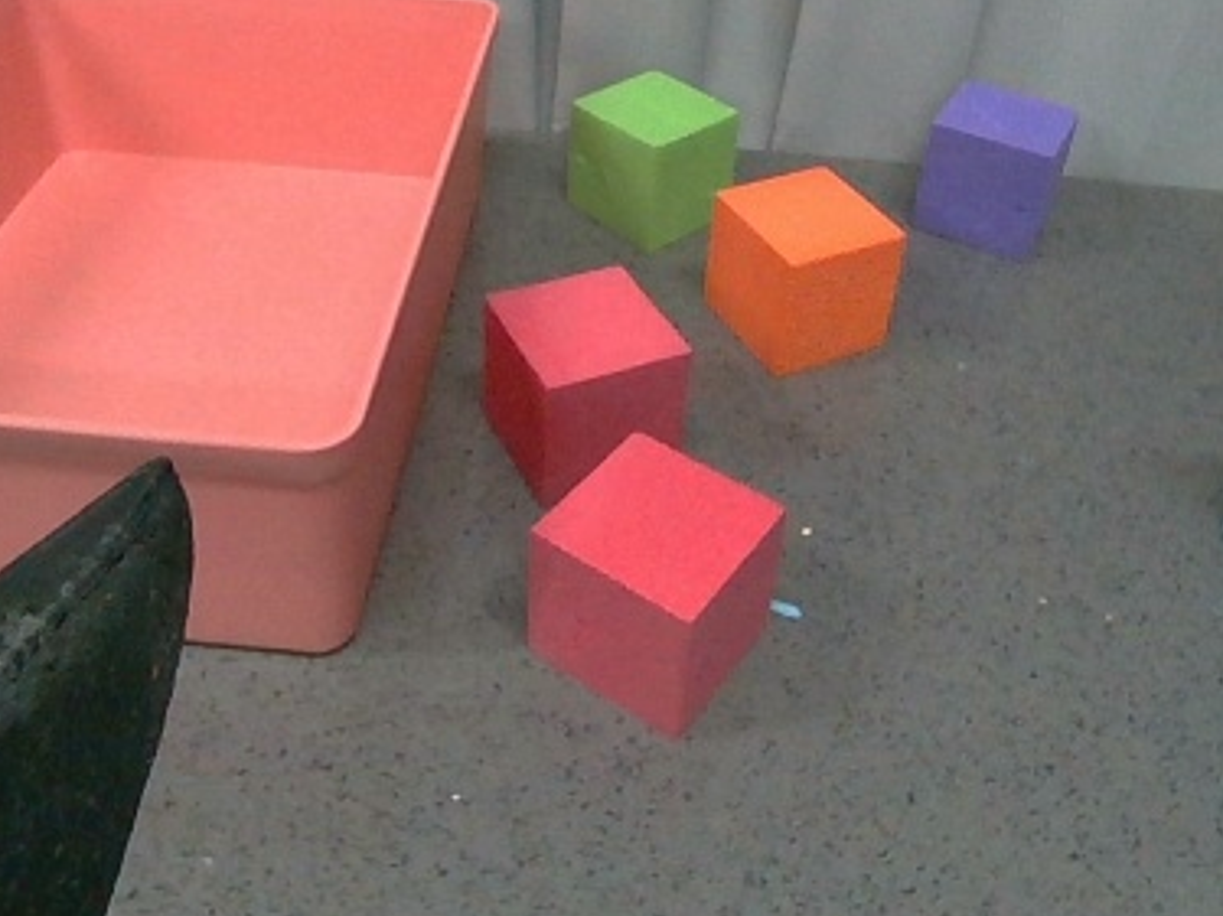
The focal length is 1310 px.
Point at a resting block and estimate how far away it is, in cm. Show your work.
Position in the image: (650, 141)
Opposite edges: (609, 223), (684, 82)
Apparent span = sqrt((684 - 609)**2 + (223 - 82)**2) = 160 px
Real span ~ 8.1 cm
Distance = focal length * real span / apparent span = 1310 * 8.1 / 160 = 66.3 cm
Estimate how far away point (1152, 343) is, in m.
0.606
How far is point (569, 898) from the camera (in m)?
0.367
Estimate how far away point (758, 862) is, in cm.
37.9
